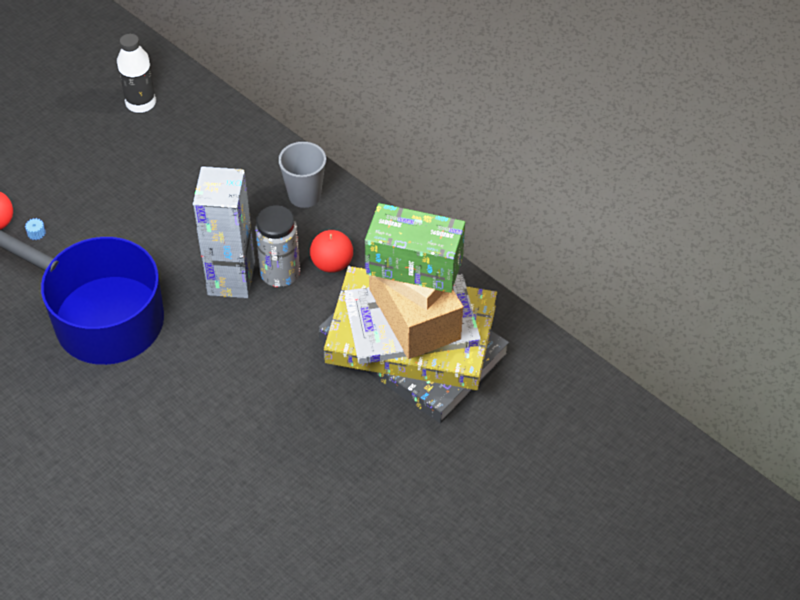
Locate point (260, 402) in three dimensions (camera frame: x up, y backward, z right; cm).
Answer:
(-14.9, -216.0, -20.3)

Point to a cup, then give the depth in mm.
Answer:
[303, 172], 2394 mm

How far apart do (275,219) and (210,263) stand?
4.67 inches

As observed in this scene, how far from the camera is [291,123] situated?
3396mm

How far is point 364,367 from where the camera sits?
215.4cm

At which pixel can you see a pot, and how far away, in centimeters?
[99,297], 226.9 centimeters

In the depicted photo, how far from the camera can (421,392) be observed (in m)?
2.136

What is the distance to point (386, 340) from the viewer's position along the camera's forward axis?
2128 mm

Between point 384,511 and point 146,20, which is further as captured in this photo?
point 146,20

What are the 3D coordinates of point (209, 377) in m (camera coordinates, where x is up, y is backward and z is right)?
(-0.114, -2.186, -0.281)

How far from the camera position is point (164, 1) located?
3641 millimetres

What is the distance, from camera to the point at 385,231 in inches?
78.96

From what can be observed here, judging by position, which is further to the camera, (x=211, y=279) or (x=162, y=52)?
(x=162, y=52)

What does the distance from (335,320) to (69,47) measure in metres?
0.806

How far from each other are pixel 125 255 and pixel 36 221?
191 millimetres

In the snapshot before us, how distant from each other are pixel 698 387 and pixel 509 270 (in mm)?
470

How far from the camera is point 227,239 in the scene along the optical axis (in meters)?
2.163

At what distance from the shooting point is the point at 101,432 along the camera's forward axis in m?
2.128
